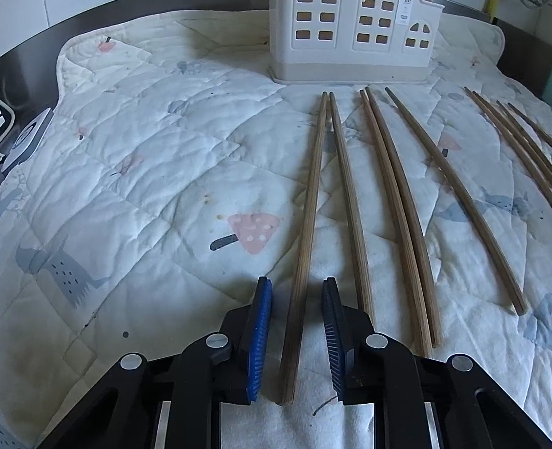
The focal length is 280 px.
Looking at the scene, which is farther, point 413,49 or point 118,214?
point 413,49

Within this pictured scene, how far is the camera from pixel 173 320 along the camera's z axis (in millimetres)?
118

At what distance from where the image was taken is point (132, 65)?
31.4 centimetres

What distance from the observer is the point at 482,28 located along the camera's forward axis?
0.330 m

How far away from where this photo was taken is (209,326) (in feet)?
0.384

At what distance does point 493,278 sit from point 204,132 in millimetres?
221

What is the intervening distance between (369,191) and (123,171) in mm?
171

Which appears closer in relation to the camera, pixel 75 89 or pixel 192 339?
pixel 192 339

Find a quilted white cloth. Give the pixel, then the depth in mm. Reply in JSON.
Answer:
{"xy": [148, 175], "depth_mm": 179}

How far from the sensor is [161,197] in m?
0.165

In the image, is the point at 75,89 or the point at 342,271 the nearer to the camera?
the point at 342,271

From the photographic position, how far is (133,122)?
22.8 centimetres

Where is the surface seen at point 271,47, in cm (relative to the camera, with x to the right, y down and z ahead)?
(-0.8, -18.9, 26.3)

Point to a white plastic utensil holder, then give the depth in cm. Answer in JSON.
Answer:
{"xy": [352, 33], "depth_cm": 22.7}

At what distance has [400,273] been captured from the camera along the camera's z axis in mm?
132

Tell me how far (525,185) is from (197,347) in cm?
26.1

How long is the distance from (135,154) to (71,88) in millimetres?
261

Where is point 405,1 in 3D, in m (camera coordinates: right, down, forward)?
(0.127, -0.226, 0.199)

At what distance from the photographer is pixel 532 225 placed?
14.5cm
